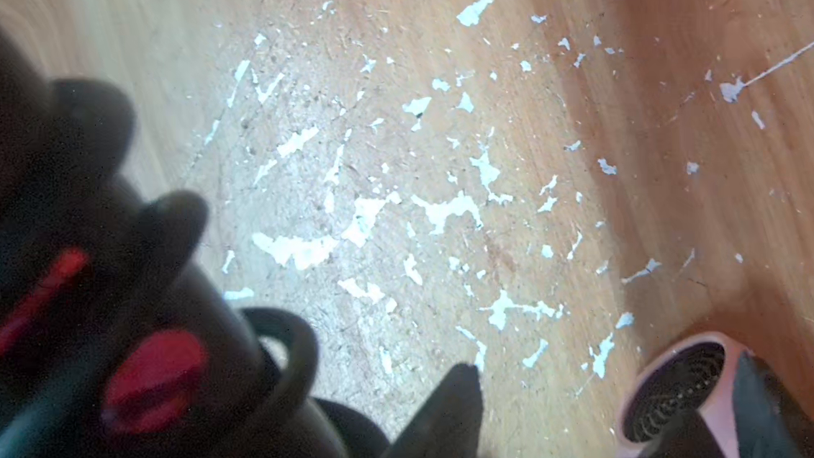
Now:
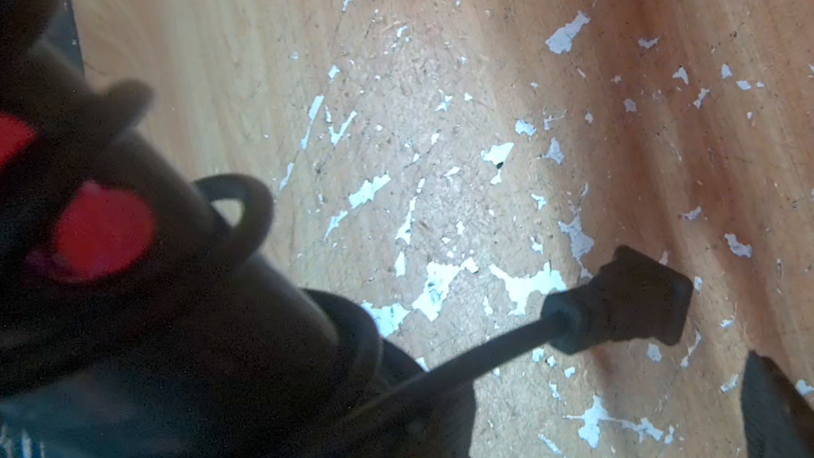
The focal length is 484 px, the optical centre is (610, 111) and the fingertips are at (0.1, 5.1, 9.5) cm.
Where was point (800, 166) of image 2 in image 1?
[649, 108]
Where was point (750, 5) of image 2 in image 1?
out of view
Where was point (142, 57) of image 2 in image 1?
[41, 24]
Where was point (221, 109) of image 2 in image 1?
[137, 73]
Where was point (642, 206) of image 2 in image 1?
[536, 142]
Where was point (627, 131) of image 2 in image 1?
[524, 86]
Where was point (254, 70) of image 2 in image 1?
[174, 36]
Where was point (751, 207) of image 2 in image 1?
[616, 138]
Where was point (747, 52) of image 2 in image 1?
[611, 27]
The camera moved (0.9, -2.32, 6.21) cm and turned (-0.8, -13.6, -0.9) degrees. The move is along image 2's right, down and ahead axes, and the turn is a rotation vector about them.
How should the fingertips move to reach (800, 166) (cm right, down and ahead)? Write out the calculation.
In image 1: (649, 108)
Lens distortion: small, but non-square pixels can throw off triangulation
Estimated depth: about 18.1 cm
Right of the camera: about 7.1 cm
Down from the camera: about 1.9 cm
Offset = (right, down, depth) - fingertips = (7.1, 1.9, 18.1) - (0.1, 5.1, 9.5) = (7.0, -3.2, 8.6) cm
Between the fingers? no
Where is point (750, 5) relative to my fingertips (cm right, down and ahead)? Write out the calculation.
In image 1: out of view, so can't triangulate
Estimated depth: about 18.8 cm
Right of the camera: about 5.5 cm
Down from the camera: about -3.8 cm
Offset = (right, down, depth) - fingertips = (5.5, -3.8, 18.8) - (0.1, 5.1, 9.5) = (5.4, -8.9, 9.3) cm
Between the fingers? no
